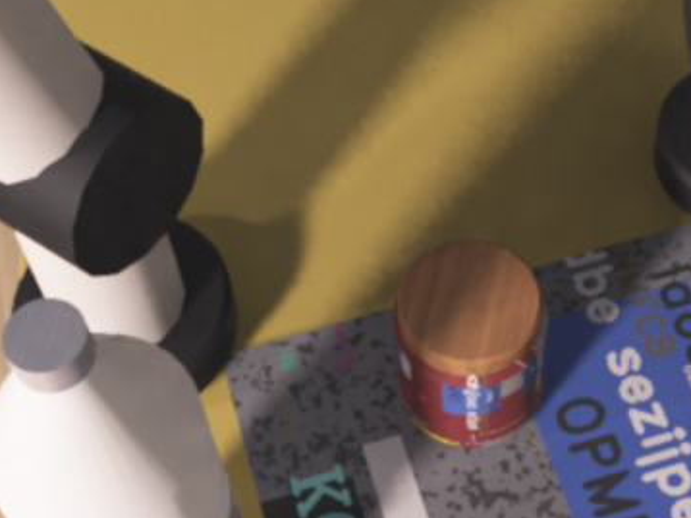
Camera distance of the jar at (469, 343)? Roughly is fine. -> 786 millimeters
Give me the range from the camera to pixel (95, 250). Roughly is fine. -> 734 millimeters
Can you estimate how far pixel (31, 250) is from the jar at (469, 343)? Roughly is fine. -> 222 millimeters
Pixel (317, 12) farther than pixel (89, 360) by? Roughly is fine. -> 468 millimeters
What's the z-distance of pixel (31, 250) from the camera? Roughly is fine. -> 790 millimeters
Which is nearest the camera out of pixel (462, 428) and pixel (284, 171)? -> pixel (462, 428)
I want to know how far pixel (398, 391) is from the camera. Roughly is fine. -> 883 millimeters
